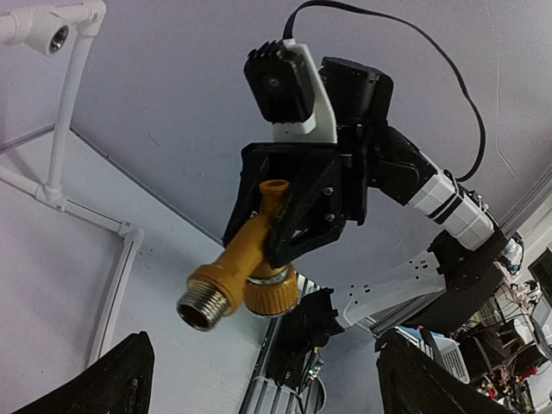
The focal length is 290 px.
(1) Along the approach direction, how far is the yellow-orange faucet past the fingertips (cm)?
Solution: 5.0
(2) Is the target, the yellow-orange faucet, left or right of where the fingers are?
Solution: left
